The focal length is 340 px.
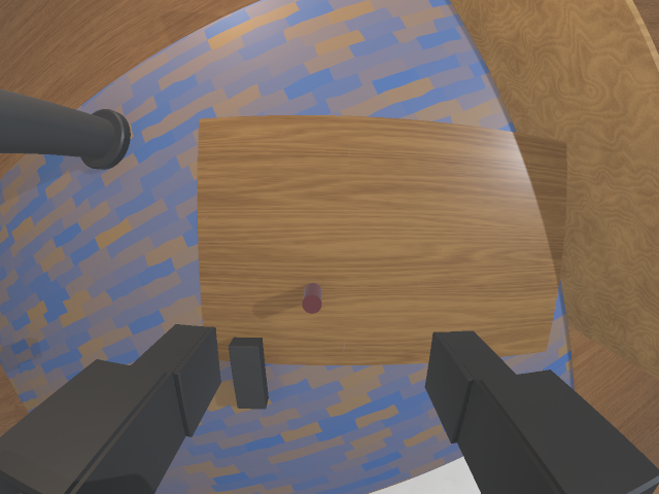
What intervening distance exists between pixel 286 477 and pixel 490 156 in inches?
24.21

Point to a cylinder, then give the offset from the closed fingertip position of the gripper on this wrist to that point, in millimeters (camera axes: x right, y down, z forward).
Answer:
[312, 298], offset (-18, 20, 280)

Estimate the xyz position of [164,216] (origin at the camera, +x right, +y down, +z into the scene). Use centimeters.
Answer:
(-22.9, -4.2, 43.4)

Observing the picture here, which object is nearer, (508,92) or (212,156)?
(212,156)

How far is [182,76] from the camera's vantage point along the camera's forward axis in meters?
0.41

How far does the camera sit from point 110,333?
1.500ft

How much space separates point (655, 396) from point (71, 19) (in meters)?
3.78

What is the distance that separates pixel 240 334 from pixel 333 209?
0.22 metres

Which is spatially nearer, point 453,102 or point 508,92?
point 453,102

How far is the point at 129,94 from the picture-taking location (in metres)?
0.41

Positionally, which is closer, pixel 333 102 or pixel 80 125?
pixel 80 125

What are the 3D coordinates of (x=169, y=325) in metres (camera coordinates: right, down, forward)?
(-0.236, 0.117, 0.457)

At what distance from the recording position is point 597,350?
122.5 cm

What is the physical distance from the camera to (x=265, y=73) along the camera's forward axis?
0.41m

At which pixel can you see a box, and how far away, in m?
(248,373), 0.434 m

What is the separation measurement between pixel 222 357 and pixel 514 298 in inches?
17.54

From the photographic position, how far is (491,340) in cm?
47.2

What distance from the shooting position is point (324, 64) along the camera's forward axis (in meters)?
0.41

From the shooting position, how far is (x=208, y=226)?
43.7 cm
